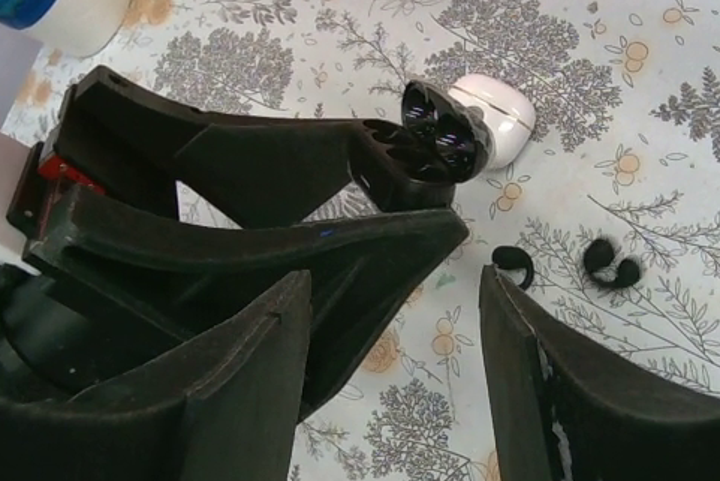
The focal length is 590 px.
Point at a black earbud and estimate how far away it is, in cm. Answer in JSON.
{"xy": [600, 252], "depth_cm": 29.0}
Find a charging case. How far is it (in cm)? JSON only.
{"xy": [491, 99], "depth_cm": 31.1}
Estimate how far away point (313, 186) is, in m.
0.257
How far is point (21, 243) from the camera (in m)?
0.158
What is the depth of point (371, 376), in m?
0.338
